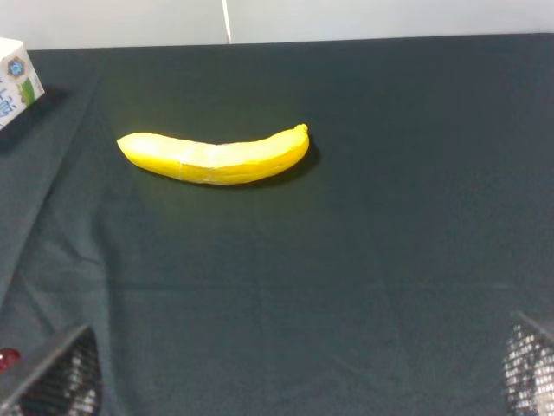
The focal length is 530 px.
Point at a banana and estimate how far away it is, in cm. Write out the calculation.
Pixel: (243, 162)
Opposite edges: (131, 161), (305, 152)
Size in the image = √((305 - 131)² + (161 - 152)²) = 174 px
Physical size ≈ 16.9 cm
Distance = focal length · physical size / size in the image = 530 · 16.9 / 174 = 51.5 cm
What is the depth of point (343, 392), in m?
0.371
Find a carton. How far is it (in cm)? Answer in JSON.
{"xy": [20, 82], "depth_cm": 57.6}
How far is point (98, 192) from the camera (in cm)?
50.3
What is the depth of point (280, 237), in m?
0.461
